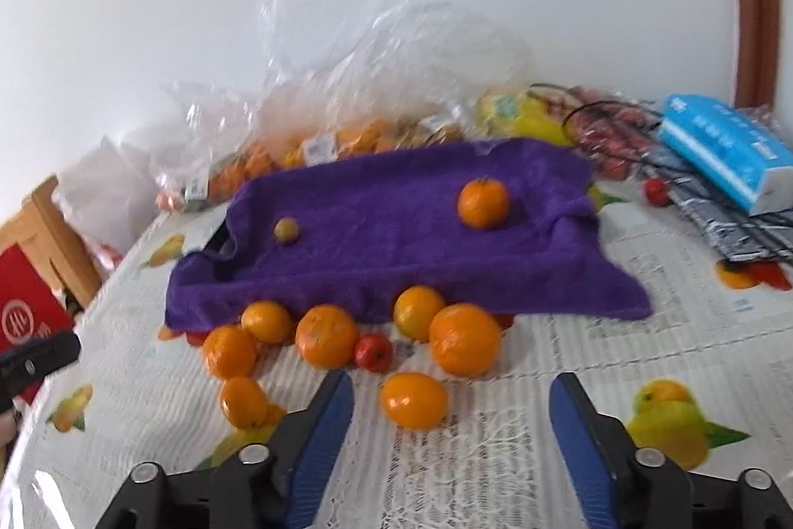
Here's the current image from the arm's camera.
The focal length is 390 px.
width of the small red fruit seen at (373,351) less than 6 centimeters? Reply YES or NO.
YES
Judging by the image, which way, down or up, should the small red fruit seen at (373,351) go to reach the purple towel seen at (380,225)?
up
Is the small red fruit seen at (373,351) farther from or closer to the camera than the purple towel seen at (380,225)? State which.
closer
